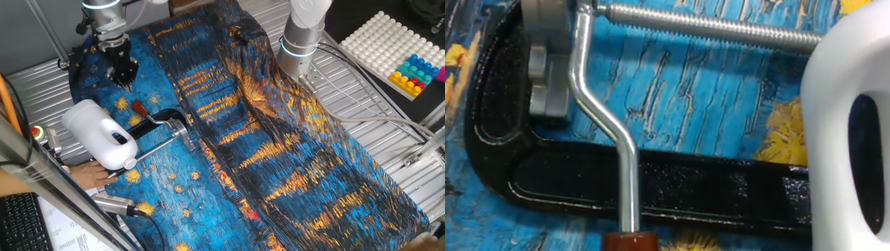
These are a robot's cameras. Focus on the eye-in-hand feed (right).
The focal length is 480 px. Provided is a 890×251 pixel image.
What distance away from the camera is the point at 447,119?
308 millimetres

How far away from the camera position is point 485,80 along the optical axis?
11.84 inches

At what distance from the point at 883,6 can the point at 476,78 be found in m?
0.234

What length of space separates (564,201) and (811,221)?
0.154 metres

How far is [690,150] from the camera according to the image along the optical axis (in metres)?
0.322

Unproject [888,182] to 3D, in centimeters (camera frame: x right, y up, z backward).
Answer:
(11.8, -3.1, -26.9)

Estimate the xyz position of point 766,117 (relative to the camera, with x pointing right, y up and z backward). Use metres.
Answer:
(0.066, 0.005, -0.331)

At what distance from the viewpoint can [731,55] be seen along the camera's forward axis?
0.335m

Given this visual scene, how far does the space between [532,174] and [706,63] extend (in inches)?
5.36

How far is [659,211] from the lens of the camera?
30.1 centimetres

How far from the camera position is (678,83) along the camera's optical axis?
32.8 cm

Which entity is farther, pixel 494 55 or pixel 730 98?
pixel 730 98

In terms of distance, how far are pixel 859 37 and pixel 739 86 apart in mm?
99

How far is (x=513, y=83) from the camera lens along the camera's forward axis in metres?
0.301

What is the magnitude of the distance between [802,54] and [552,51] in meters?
0.162

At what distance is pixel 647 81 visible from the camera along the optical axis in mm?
326

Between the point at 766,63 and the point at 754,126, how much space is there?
0.044 metres

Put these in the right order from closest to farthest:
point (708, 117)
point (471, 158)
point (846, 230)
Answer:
point (846, 230) → point (471, 158) → point (708, 117)

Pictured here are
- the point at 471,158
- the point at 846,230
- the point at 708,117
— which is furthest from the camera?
the point at 708,117

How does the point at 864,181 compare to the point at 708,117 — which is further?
the point at 708,117

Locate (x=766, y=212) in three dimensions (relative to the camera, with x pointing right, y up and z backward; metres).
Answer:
(0.062, -0.055, -0.310)

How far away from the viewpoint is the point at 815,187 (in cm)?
26.3

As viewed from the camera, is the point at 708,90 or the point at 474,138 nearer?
the point at 474,138
